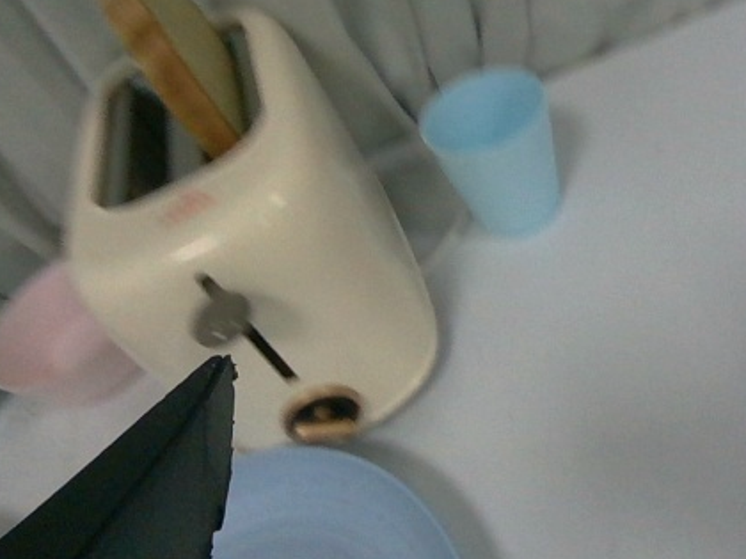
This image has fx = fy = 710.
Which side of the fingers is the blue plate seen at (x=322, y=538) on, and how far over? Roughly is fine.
left 6 cm
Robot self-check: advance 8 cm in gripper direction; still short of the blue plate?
yes
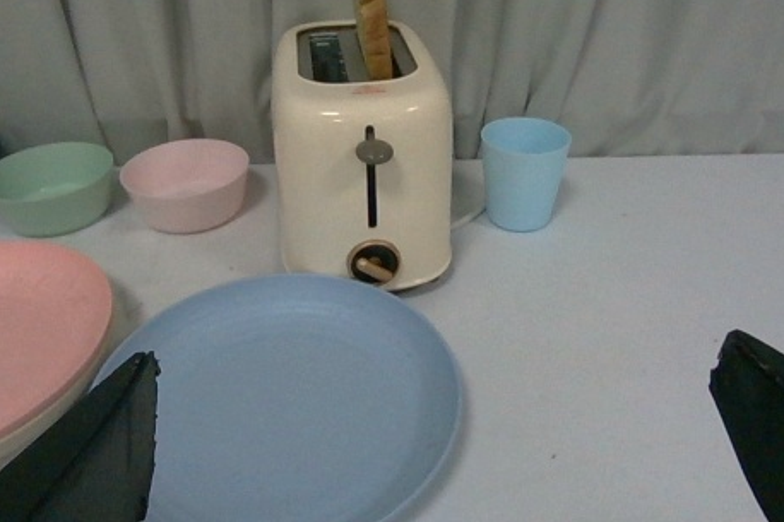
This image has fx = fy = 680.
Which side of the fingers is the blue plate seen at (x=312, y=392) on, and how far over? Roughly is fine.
left 4 cm
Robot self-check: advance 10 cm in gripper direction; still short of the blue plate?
yes
